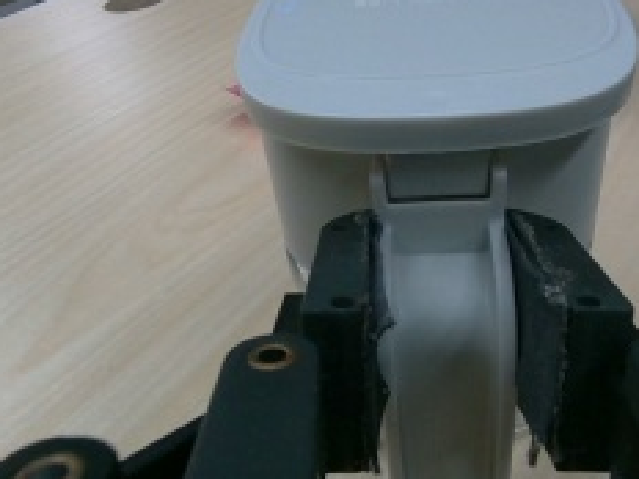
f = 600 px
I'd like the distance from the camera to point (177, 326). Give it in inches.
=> 8.8 inches.
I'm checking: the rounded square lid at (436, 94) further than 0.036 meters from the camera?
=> Yes.
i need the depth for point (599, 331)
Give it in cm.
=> 7.0 centimeters.
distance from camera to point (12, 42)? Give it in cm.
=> 46.8 centimeters.
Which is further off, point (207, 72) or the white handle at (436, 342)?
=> Point (207, 72).
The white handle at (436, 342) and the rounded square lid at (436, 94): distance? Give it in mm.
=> 37 millimeters.
